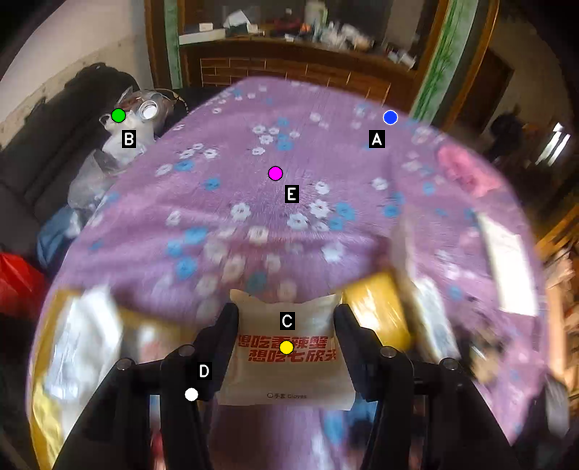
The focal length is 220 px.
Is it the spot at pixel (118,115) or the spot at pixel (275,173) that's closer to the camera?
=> the spot at pixel (275,173)
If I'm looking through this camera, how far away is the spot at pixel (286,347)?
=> 12.3cm
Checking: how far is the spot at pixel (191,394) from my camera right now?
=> 5.8cm
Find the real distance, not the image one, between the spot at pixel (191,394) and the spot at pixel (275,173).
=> 25.8cm
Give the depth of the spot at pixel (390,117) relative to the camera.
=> 40.5cm
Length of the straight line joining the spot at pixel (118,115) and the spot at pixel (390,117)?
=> 101.4cm
